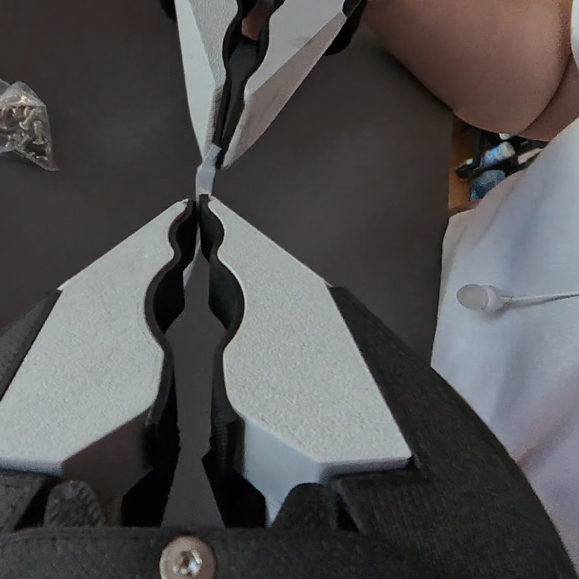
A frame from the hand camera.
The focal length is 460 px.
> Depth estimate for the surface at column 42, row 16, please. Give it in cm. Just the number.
17.0
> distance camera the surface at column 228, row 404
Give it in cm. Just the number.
7.4
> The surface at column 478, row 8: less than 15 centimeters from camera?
No.
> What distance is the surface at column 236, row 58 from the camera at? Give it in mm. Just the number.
241
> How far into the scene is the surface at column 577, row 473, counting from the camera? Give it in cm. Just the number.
21.7
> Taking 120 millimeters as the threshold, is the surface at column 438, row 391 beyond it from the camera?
No.
